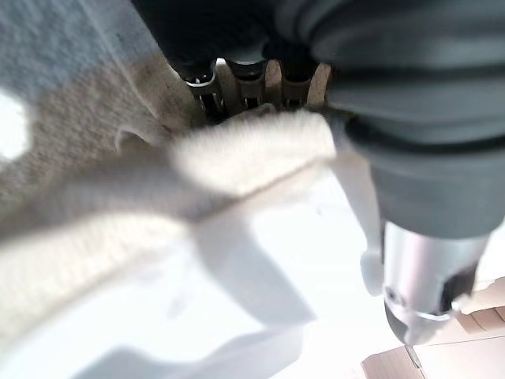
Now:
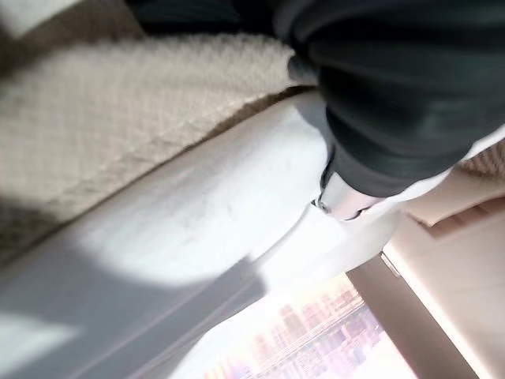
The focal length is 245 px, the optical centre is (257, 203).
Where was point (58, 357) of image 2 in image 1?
out of view
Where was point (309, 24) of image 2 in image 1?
on the gripper
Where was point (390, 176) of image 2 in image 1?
moved
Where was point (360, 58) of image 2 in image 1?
on the gripper
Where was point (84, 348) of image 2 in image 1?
out of view
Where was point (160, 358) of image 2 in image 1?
out of view
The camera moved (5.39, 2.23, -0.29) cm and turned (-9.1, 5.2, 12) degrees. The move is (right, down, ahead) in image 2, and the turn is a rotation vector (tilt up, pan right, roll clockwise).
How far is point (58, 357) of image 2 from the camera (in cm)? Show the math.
Match in image 1: out of view, so can't triangulate
Depth ≈ 8.9 cm
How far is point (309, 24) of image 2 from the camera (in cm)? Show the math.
Match in image 1: it moves with the camera, so can't triangulate
Depth ≈ 5.7 cm
